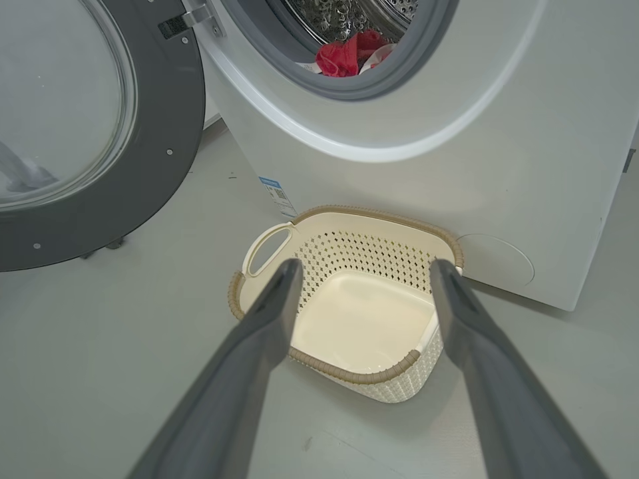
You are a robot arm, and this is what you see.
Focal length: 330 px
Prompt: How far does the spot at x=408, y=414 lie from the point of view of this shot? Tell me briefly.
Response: The scene depth at the spot at x=408, y=414 is 39cm.

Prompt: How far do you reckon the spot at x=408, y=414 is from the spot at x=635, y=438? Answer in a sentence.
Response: In the real scene, the spot at x=408, y=414 and the spot at x=635, y=438 are separated by 25cm, point to point.

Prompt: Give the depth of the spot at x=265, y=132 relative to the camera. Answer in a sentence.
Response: Seen from the camera, the spot at x=265, y=132 lies at a depth of 53cm.

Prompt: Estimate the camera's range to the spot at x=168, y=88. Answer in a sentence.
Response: Seen from the camera, the spot at x=168, y=88 lies at a depth of 45cm.

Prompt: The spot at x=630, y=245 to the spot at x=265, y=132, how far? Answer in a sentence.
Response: The direct distance between the spot at x=630, y=245 and the spot at x=265, y=132 works out to 59cm.

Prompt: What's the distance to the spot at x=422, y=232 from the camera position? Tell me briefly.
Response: The camera is separated from the spot at x=422, y=232 by 44cm.

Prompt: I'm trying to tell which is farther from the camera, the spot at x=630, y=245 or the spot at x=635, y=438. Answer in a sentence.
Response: Between the spot at x=630, y=245 and the spot at x=635, y=438, the object deeper in the scene is the spot at x=630, y=245.

